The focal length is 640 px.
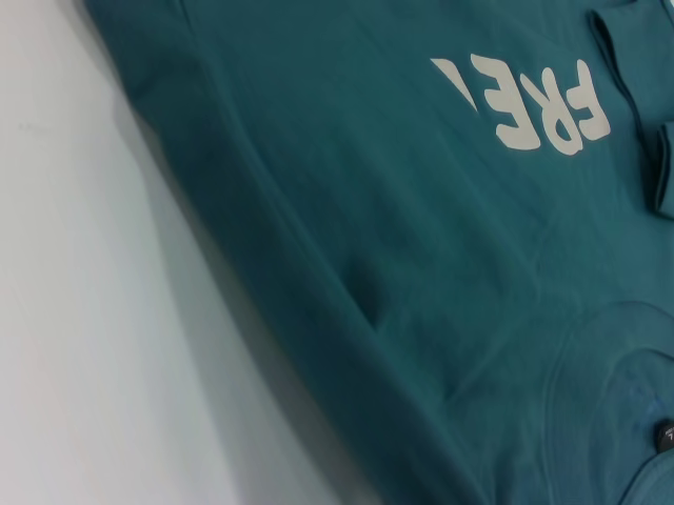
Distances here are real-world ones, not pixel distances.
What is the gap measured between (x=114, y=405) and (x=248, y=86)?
0.367 ft

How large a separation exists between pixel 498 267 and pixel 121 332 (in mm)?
149

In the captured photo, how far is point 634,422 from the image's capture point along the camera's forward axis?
29.2 cm

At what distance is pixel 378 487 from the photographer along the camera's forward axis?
0.671 feet

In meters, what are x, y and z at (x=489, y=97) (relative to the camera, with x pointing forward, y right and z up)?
(0.320, 0.079, 0.079)

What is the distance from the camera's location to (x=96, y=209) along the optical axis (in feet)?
0.619

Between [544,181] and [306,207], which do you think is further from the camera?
[544,181]

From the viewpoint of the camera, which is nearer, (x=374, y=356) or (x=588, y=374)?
(x=374, y=356)

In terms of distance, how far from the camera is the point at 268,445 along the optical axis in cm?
19.3

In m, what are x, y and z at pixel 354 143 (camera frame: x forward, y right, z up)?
(0.238, 0.009, 0.042)

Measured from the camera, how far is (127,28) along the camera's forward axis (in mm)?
208

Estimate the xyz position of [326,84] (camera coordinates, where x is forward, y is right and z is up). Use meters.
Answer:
(0.246, -0.001, 0.066)

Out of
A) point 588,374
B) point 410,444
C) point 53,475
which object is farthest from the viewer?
point 588,374

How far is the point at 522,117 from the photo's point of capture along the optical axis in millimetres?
332

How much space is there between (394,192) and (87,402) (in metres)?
0.127

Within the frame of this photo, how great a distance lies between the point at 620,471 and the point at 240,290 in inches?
7.31

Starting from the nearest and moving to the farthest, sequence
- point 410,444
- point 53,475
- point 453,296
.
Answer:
point 53,475 → point 410,444 → point 453,296

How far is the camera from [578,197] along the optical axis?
0.336 metres

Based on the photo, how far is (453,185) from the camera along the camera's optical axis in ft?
0.864

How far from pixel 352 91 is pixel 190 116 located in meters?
0.076

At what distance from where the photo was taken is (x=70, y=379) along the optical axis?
0.169 m

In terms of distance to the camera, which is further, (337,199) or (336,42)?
(336,42)

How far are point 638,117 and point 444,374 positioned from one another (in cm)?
26.5
